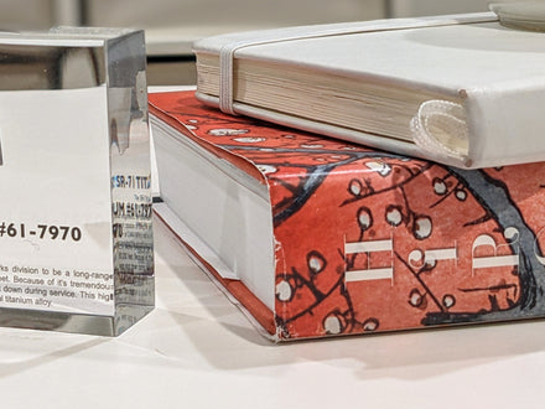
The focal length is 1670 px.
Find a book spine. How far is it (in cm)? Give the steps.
Position in the image: (405, 247)
Endpoints: (276, 254), (544, 232)
Size in pixels = √((544 − 276)² + (254 − 232)²) = 269 px
Actual size ≈ 12.1 cm
Depth = focal length × actual size / size in pixels = 1670 × 12.1 / 269 = 75.1 cm
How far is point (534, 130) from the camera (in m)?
0.744
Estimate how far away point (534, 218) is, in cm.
76.4
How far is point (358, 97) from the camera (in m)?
0.780
